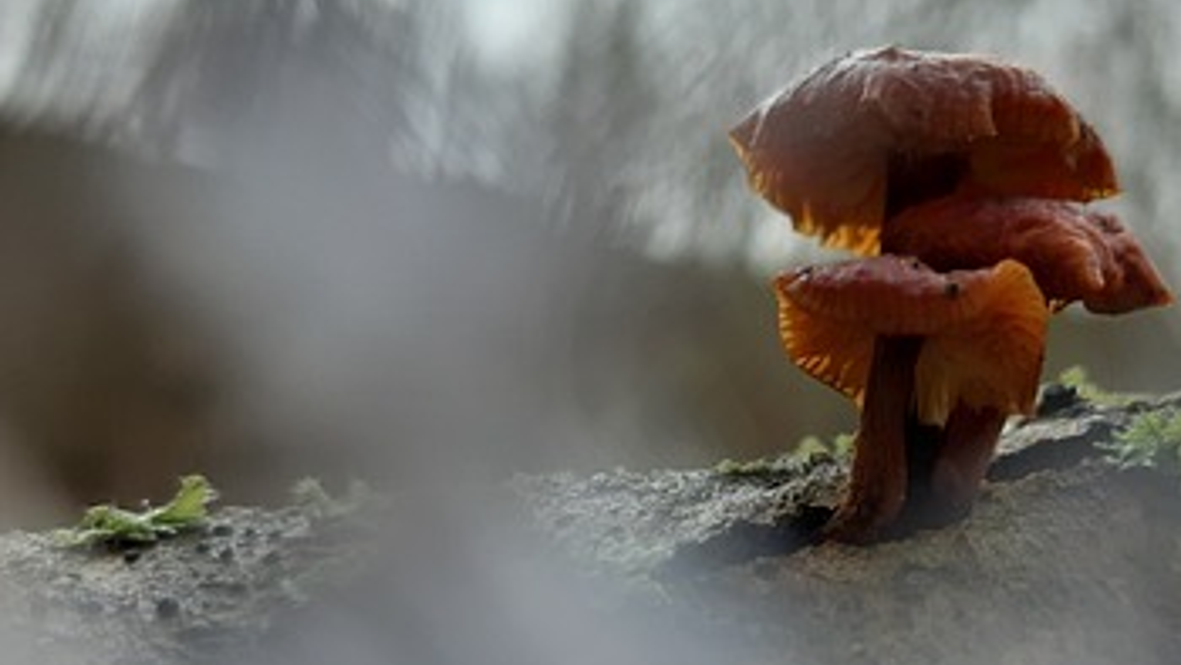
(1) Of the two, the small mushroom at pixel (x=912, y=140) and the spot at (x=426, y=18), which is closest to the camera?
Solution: small mushroom at pixel (x=912, y=140)
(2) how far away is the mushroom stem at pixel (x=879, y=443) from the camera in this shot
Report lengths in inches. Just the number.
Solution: 7.7
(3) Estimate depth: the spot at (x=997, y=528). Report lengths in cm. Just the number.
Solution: 19.6
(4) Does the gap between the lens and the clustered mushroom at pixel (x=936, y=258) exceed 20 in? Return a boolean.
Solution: false
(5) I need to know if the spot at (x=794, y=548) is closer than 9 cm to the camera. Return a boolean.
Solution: false
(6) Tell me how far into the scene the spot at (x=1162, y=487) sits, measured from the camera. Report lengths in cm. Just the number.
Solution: 20.7
